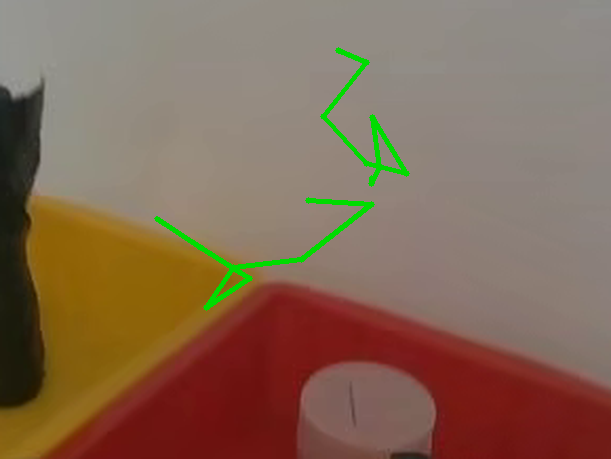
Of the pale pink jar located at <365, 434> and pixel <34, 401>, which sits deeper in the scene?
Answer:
Pixel <34, 401>.
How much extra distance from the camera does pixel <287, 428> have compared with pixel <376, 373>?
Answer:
8.6 centimetres.
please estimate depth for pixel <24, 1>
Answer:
51.4 centimetres.
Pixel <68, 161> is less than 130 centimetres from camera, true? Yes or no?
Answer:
Yes.
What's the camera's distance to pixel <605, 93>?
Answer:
36.7 centimetres.
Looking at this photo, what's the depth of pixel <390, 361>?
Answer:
38.2 centimetres.
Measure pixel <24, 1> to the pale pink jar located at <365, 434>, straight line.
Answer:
36.4 centimetres.
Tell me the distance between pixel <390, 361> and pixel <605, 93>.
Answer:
14.3 centimetres.
